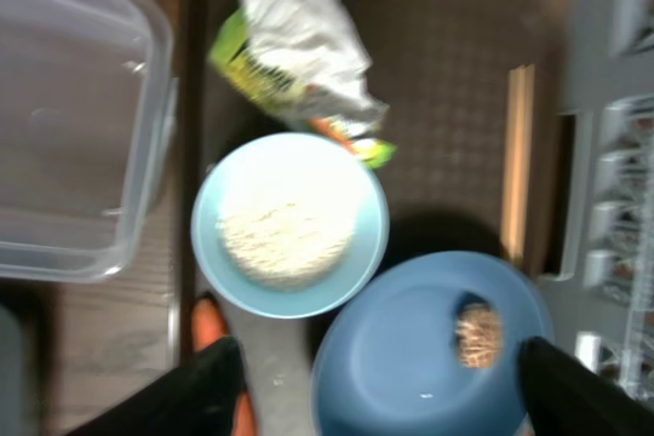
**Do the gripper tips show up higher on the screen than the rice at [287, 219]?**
No.

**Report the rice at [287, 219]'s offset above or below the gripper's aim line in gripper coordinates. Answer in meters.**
Shift 0.052 m down.

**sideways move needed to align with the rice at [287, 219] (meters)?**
Approximately 0.068 m to the left.

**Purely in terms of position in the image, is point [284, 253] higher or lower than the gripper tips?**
In the image, point [284, 253] appears higher than the gripper tips.

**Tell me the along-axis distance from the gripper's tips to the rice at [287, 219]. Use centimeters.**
18.1 cm ahead.

